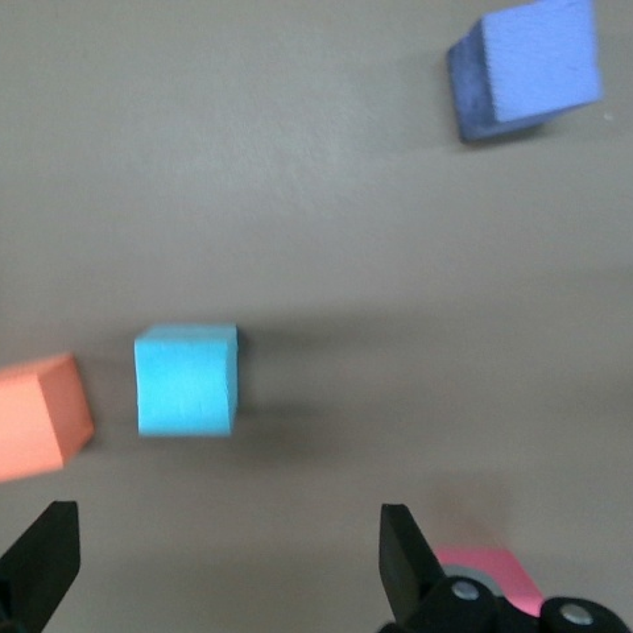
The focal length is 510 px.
the orange cube approach depth from the gripper tips (m)	0.160
lateral gap from the gripper to the orange cube (m; count right as positive)	-0.144
